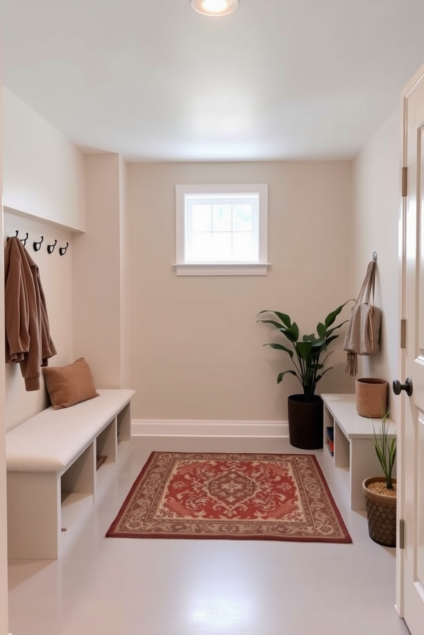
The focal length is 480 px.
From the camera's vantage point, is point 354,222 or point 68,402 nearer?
point 68,402

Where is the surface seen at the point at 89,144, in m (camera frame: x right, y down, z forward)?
(-0.95, -1.34, 3.75)

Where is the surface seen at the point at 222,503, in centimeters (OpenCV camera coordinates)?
(6, 115, 298)

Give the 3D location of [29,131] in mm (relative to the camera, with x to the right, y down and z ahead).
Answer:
(-1119, -1145, 2975)

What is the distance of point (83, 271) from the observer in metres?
4.06

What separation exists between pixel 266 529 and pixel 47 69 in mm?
2695

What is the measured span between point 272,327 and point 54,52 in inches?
109

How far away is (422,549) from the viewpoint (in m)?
1.70

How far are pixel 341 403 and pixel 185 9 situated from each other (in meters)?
2.75

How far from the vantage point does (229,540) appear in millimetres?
2572

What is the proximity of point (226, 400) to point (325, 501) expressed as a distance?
154 centimetres

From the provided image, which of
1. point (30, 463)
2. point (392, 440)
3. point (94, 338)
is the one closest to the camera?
point (30, 463)

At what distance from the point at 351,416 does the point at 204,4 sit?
2.52m

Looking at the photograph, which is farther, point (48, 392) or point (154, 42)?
point (48, 392)

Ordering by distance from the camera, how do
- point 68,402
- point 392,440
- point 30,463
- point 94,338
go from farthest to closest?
point 94,338, point 68,402, point 392,440, point 30,463

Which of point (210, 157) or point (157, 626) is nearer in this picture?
point (157, 626)

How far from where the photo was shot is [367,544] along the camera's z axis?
8.27ft

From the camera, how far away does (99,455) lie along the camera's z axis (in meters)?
3.50

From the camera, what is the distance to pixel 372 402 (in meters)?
3.21

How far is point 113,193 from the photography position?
4.02 m

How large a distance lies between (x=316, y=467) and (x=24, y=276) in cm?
242

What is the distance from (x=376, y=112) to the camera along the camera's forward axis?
10.0 feet

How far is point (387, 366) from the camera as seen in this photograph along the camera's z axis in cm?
326
